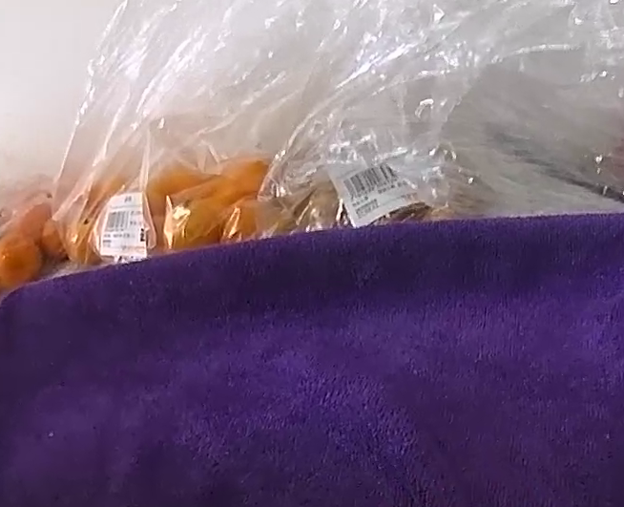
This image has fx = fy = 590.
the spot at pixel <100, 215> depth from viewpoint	36.3 centimetres.
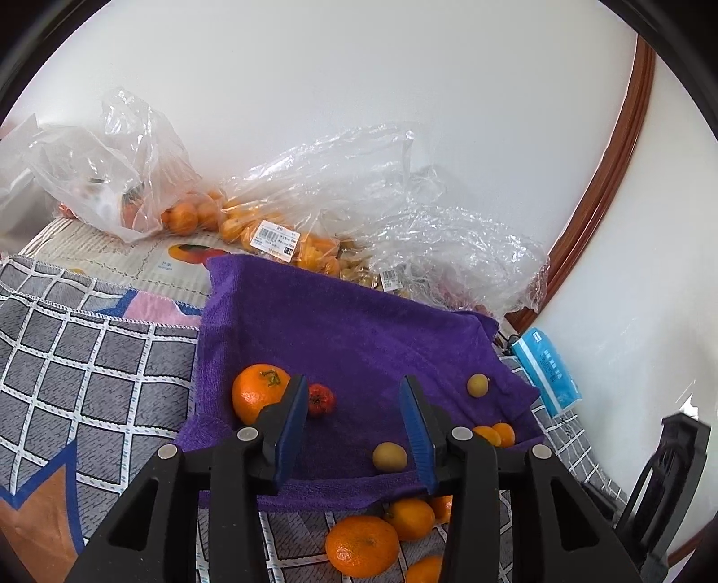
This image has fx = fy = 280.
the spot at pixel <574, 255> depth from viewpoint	53.2 centimetres.
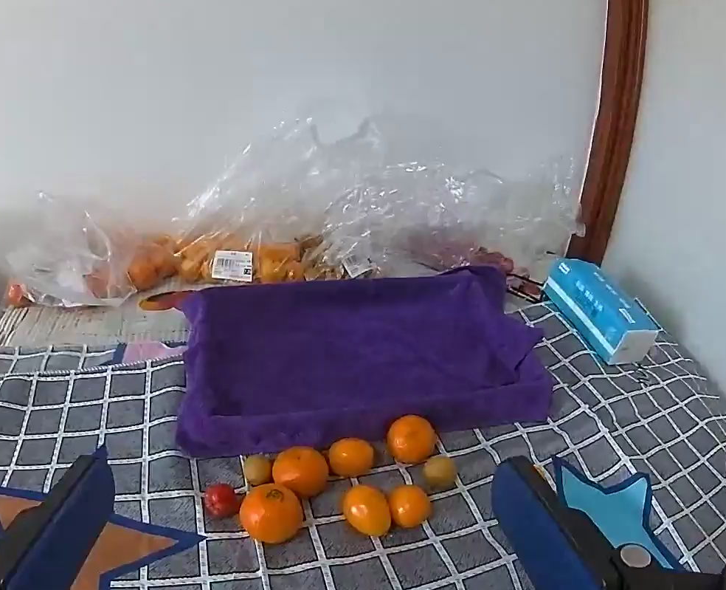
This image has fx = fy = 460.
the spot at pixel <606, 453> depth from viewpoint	37.3 centimetres.
